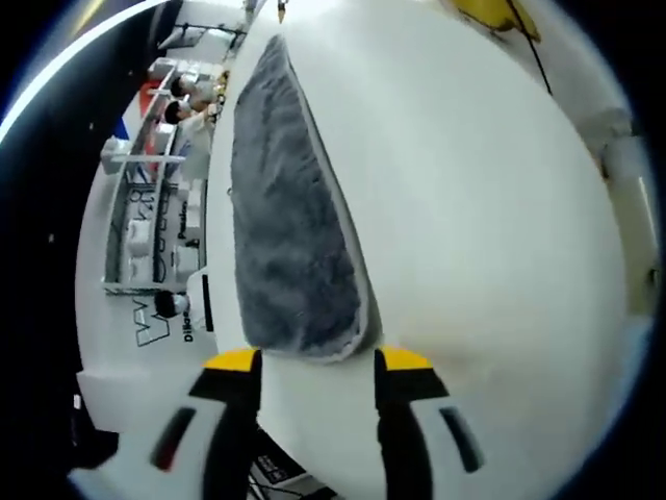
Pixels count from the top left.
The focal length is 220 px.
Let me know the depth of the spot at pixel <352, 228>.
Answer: 0.181 metres.
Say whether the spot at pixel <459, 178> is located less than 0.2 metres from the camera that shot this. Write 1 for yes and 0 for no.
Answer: 1
